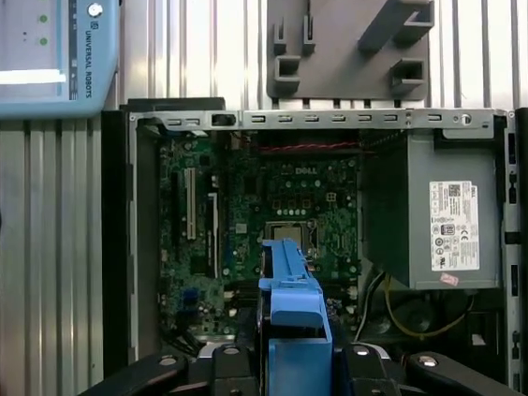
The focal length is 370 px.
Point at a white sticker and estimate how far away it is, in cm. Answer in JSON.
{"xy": [435, 213], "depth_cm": 32.0}
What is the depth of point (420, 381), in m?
0.105
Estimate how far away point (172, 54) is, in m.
0.473
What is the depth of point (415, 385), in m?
0.107
